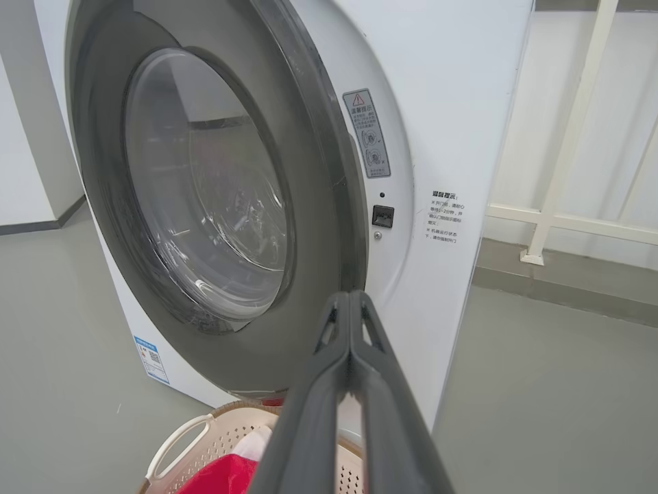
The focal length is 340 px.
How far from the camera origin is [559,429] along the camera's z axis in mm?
627

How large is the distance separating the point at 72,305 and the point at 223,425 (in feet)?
2.45

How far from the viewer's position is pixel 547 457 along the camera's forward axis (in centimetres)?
57.8

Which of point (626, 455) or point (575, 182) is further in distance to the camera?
point (575, 182)

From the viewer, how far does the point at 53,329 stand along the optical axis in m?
0.88

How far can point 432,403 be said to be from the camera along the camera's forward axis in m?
0.39

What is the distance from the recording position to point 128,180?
0.46 metres

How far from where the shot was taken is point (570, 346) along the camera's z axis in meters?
0.85

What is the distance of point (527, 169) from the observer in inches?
40.86

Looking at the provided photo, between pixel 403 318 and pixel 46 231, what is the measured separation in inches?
65.51

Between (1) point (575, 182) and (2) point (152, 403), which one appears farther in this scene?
(1) point (575, 182)

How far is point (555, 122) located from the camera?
0.96 metres

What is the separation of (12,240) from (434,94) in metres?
1.76

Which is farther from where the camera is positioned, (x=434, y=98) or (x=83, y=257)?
(x=83, y=257)

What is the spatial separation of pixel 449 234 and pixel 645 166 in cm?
100.7

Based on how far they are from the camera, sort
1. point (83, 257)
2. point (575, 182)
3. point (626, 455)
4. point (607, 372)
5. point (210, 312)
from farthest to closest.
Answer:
point (83, 257) → point (575, 182) → point (607, 372) → point (626, 455) → point (210, 312)

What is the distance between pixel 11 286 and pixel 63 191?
0.47 metres

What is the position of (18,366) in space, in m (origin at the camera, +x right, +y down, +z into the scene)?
(-0.716, 0.276, 0.759)

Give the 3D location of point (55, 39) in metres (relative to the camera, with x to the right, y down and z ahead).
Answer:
(-0.363, -0.276, 0.434)

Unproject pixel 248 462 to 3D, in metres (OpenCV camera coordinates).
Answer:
(-0.108, 0.290, 0.449)

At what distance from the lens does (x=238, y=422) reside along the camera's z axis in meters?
0.51

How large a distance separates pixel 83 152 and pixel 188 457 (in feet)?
1.44

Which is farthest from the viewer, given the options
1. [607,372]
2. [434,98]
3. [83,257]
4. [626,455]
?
[83,257]
